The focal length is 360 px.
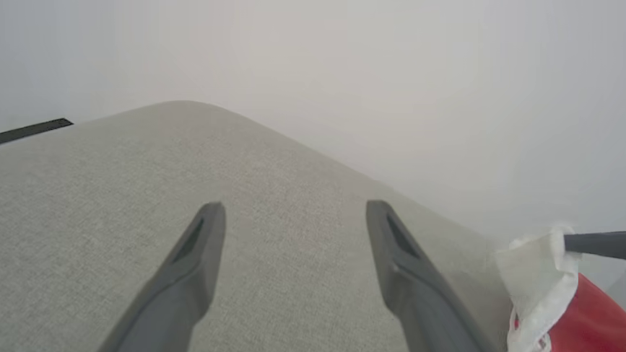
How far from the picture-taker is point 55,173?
0.964 ft

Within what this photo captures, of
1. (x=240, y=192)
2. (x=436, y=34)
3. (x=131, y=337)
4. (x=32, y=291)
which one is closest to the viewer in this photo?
(x=131, y=337)

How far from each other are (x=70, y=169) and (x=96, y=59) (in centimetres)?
55.6

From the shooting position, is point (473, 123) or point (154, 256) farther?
point (473, 123)

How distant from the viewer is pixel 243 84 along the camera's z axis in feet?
2.385

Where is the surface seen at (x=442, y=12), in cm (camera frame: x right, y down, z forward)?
(21.5, -27.2, 58.3)

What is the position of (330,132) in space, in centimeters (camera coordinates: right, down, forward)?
(3.4, -9.0, 73.0)

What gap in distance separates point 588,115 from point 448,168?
0.805 ft

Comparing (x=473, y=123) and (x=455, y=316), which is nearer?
(x=455, y=316)

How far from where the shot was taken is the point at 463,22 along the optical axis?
58.3 centimetres

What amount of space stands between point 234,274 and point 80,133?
0.738 ft

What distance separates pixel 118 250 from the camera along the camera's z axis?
255 mm

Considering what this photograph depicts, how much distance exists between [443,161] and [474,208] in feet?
0.396

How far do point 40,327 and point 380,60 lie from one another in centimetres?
60.1

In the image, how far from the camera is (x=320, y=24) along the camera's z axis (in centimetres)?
63.6

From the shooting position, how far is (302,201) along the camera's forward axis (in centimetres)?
36.2

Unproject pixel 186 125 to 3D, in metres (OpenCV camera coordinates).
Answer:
(-0.151, -0.059, 0.415)

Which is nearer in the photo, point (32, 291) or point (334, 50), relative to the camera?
point (32, 291)

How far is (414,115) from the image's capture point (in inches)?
26.60

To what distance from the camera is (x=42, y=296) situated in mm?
217

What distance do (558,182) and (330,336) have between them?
614 mm

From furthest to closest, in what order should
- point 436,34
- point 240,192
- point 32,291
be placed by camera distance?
point 436,34, point 240,192, point 32,291

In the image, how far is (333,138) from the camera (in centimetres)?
73.3
